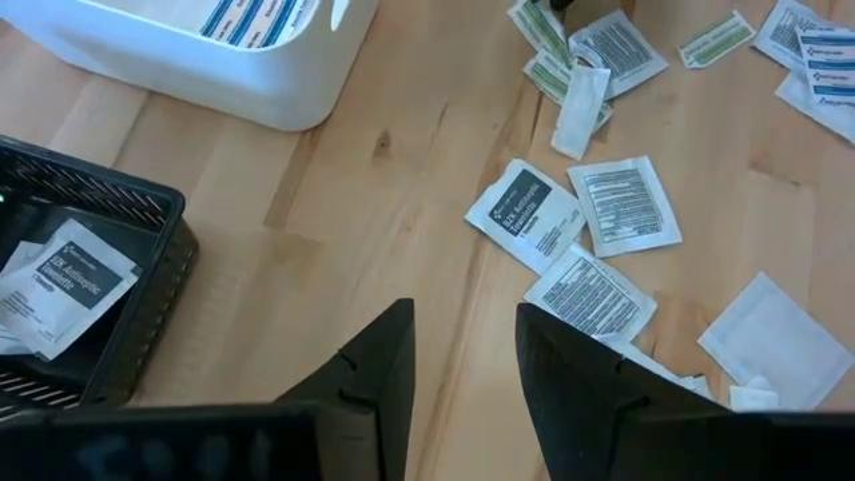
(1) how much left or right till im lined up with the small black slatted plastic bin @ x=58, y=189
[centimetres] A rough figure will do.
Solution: 20 centimetres left
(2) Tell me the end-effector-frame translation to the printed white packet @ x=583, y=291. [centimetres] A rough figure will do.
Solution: 7 centimetres right, 5 centimetres down, 12 centimetres forward
